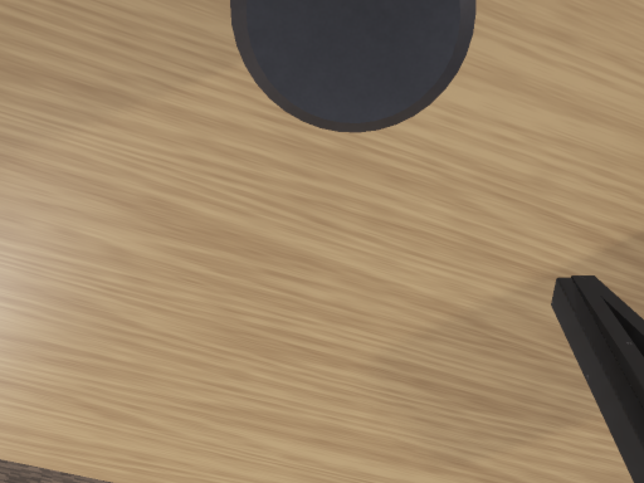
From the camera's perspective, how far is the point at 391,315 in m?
0.339

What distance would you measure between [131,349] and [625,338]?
330mm

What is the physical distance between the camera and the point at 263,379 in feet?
1.217

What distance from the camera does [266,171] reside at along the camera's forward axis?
0.959ft

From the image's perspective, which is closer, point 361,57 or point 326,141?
point 361,57

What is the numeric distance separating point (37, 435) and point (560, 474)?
0.359 m

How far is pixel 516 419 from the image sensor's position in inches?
15.09

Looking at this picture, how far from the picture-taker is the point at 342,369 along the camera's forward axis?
36.4 centimetres

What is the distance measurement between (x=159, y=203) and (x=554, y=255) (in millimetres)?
210

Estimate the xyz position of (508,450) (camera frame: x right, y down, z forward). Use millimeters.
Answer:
(127, 143, 400)

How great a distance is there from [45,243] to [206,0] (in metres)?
0.159

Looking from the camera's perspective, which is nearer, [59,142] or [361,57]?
[361,57]

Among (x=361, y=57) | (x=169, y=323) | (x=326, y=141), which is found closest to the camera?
(x=361, y=57)

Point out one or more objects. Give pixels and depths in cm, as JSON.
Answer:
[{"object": "can", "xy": [352, 18], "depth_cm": 12.2}]

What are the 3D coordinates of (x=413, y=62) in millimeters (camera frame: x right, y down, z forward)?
(20, -39, 127)

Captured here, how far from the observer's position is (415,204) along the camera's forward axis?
299 mm

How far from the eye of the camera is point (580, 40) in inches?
9.86

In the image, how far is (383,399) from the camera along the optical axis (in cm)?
37.7
